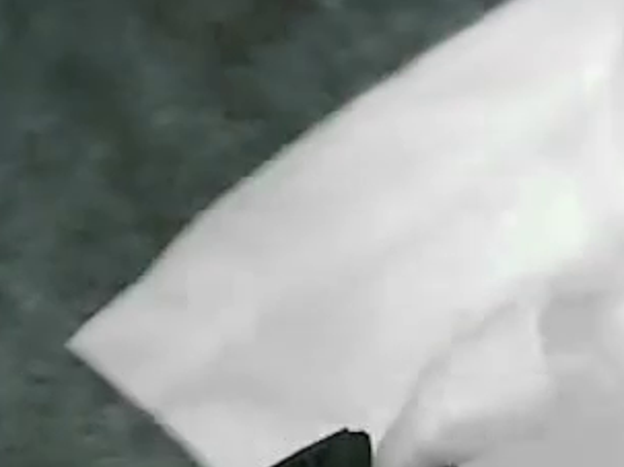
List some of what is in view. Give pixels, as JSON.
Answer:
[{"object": "white shirt", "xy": [585, 229]}]

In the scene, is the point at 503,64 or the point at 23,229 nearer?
the point at 503,64

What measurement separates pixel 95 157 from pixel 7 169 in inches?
0.60

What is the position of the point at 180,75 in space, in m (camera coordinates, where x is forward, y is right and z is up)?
(0.161, -0.021, 0.026)

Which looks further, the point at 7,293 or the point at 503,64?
the point at 7,293

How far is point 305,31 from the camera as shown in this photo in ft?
0.514

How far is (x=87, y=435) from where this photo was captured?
0.183 meters

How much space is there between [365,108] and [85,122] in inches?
1.86

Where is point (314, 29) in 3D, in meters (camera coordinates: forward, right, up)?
(0.156, 0.001, 0.033)

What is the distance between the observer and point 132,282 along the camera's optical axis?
17.3cm

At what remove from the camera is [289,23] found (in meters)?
0.157

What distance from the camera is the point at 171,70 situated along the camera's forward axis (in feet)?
0.529

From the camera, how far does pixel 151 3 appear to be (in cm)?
15.9

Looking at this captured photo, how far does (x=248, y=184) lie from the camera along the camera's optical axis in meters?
0.165

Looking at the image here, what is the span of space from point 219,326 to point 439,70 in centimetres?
5.8

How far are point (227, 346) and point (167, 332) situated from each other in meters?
0.013

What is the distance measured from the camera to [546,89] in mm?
147
